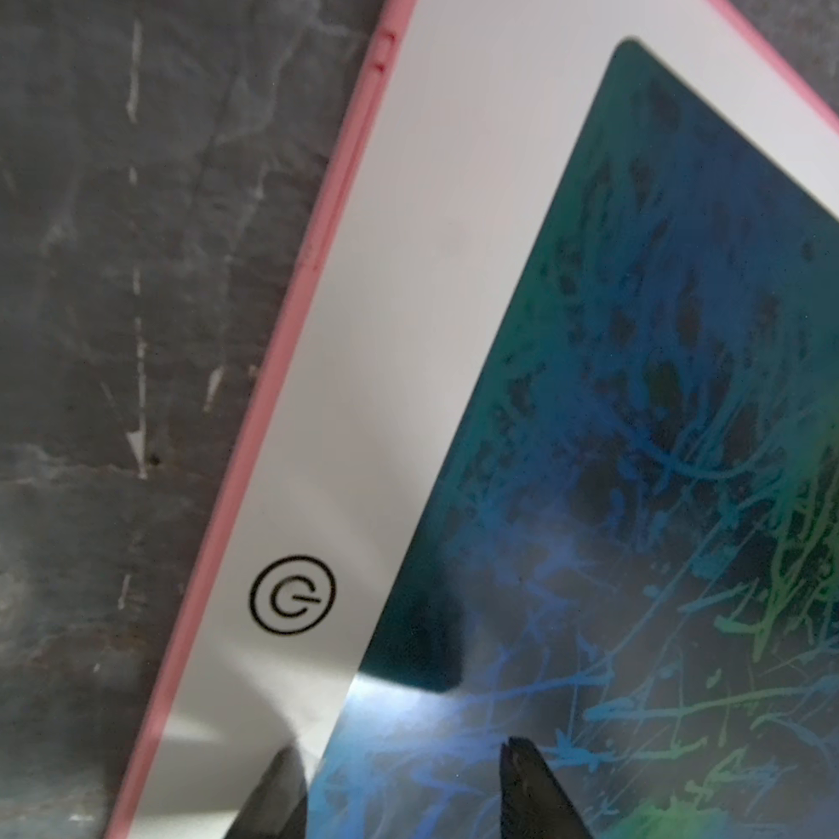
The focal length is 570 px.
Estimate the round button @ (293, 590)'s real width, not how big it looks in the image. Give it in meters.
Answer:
0.013 m
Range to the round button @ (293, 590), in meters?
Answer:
0.087 m
